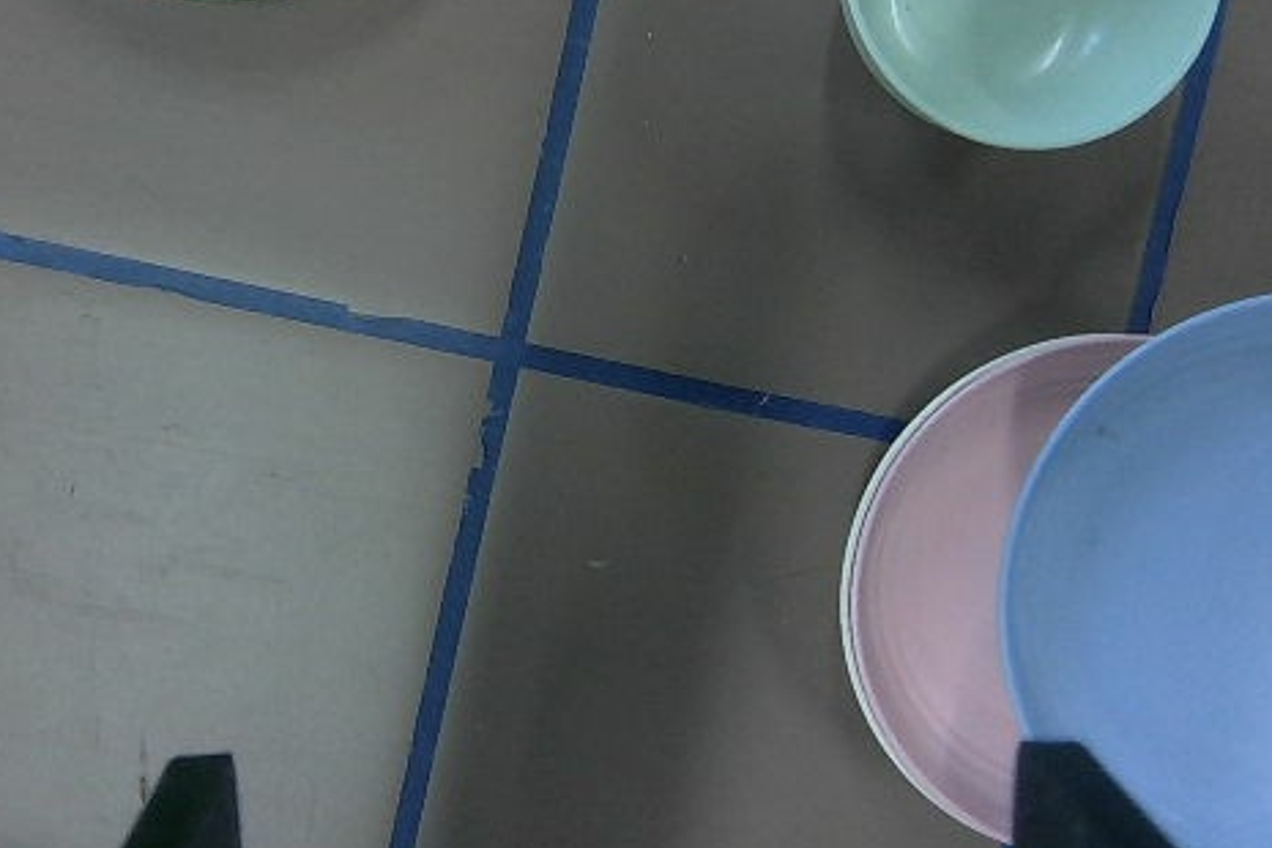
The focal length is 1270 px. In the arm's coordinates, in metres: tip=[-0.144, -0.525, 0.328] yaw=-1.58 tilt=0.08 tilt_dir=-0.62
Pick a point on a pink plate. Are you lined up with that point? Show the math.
Pink plate: at (939, 496)
Spot straight below the gripper: (511, 439)
Error right in the image: about 0.165 m
Error up in the image: about -0.024 m
Image right, in the arm's axes = (cos(yaw), sin(yaw)) = (cos(-1.58), sin(-1.58)) = (-0.009, -1.000)
Image up, in the arm's axes = (-sin(yaw), cos(yaw)) = (1.000, -0.009)
Move = error right * image right + error up * image up = 0.165 * (-0.009, -1.000) + (-0.024) * (1.000, -0.009) = (-0.025, -0.165) m
New position = tip + move = (-0.144, -0.525) + (-0.025, -0.165) = (-0.169, -0.690) m
Length of the move = sqrt((-0.025)^2 + (-0.165)^2) = 0.167 m
Lined up (within 0.02 m)? 0.167 >= 0.02, so no
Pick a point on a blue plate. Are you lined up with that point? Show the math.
Blue plate: at (1196, 562)
Spot straight below the gripper: (511, 439)
Error right in the image: about 0.266 m
Error up in the image: about -0.053 m
Image right, in the arm's axes = (cos(yaw), sin(yaw)) = (cos(-1.58), sin(-1.58)) = (-0.009, -1.000)
Image up, in the arm's axes = (-sin(yaw), cos(yaw)) = (1.000, -0.009)
Move = error right * image right + error up * image up = 0.266 * (-0.009, -1.000) + (-0.053) * (1.000, -0.009) = (-0.055, -0.266) m
New position = tip + move = (-0.144, -0.525) + (-0.055, -0.266) = (-0.199, -0.791) m
Length of the move = sqrt((-0.055)^2 + (-0.266)^2) = 0.272 m
Lined up (within 0.02 m)? 0.272 >= 0.02, so no
